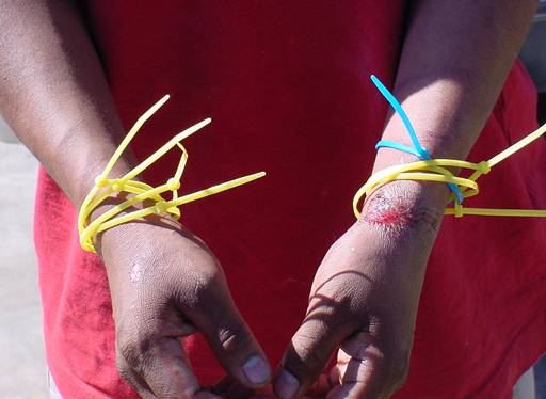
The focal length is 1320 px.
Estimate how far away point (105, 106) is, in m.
0.940
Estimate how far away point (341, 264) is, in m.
0.877
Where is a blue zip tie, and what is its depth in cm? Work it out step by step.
Position in the image: (412, 133)
Opposite edges: (370, 76), (459, 203)
Apparent size = √((459 − 370)² + (203 − 76)²) = 155 px
Physical size ≈ 10.5 cm
Distance from the camera = focal length × physical size / apparent size = 1320 × 10.5 / 155 = 89.4 cm
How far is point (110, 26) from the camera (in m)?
0.984
